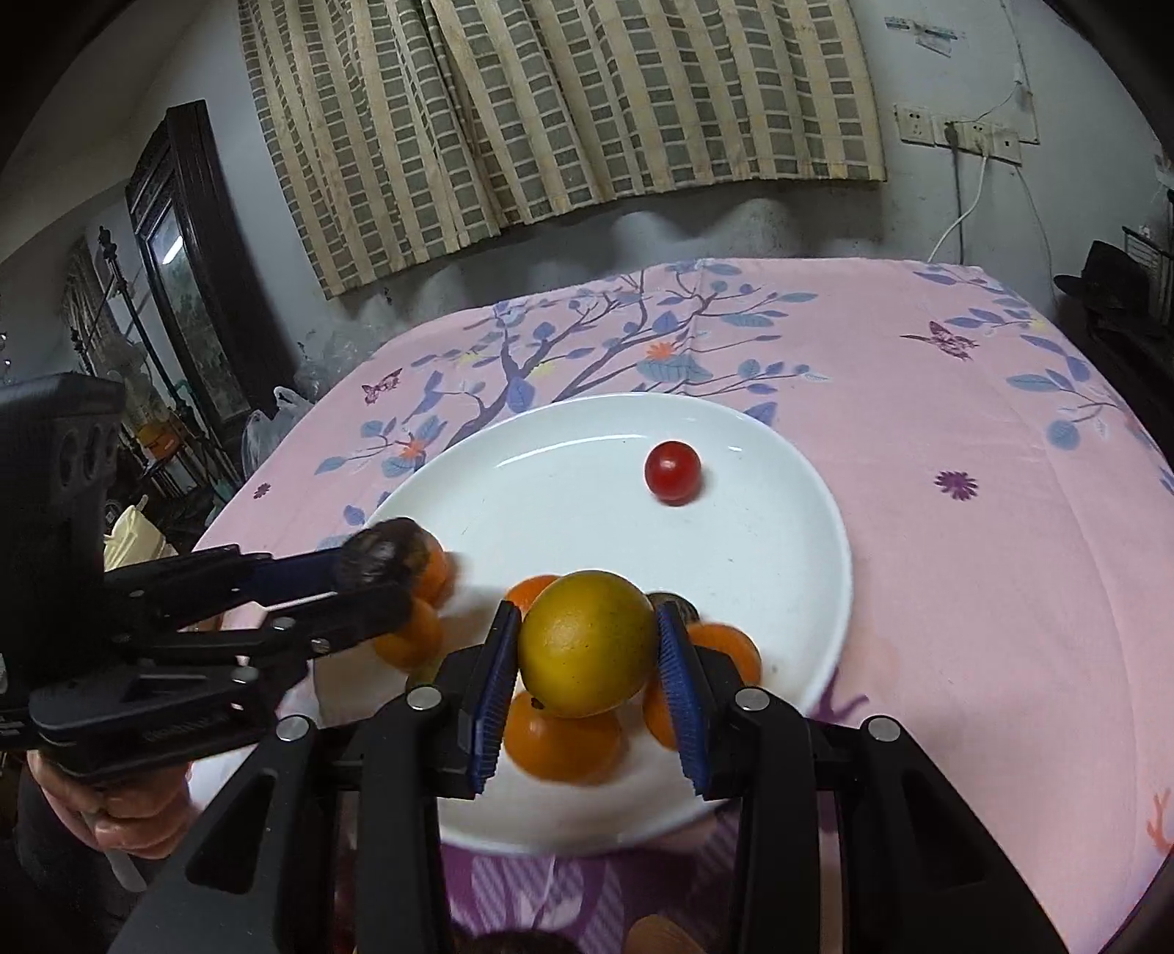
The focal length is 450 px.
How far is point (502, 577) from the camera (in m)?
0.233
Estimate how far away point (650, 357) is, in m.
0.365
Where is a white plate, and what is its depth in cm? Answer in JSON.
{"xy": [544, 492], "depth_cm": 27.2}
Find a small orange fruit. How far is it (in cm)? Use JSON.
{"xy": [409, 647], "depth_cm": 18.0}
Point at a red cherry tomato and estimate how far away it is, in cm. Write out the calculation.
Position in the image: (674, 465)
Endpoints: (672, 441), (672, 503)
Span in pixels = 503 − 441 = 62 px
True span ≈ 3.2 cm
Depth = focal length × true span ÷ span in pixels = 450 × 3.2 ÷ 62 = 23.2 cm
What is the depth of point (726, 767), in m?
0.063
